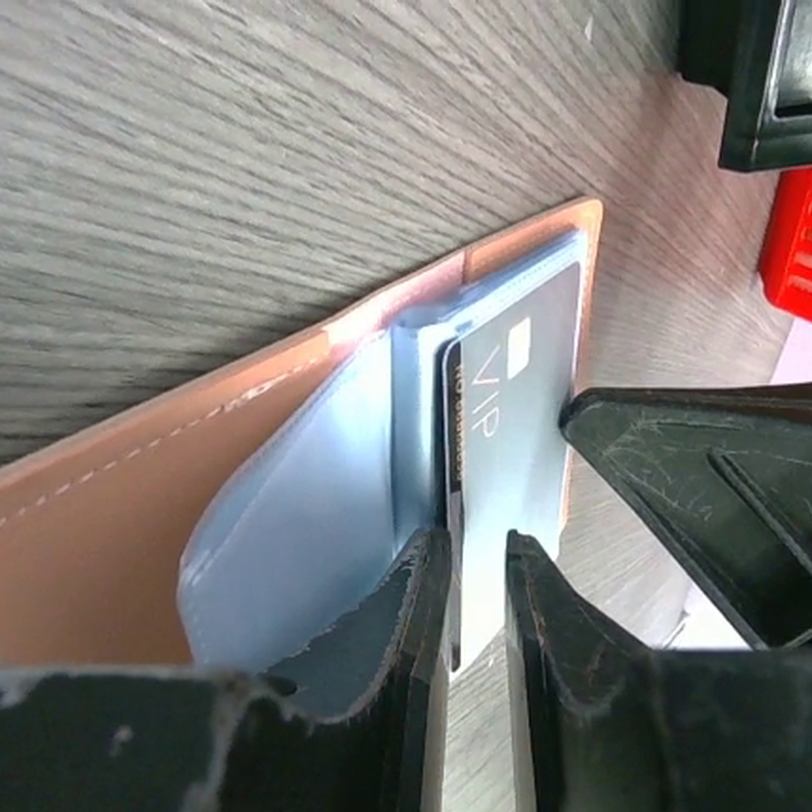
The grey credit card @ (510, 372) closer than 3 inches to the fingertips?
Yep.
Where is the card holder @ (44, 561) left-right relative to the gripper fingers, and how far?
1.9 inches left.
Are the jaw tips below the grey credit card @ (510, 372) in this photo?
Yep.
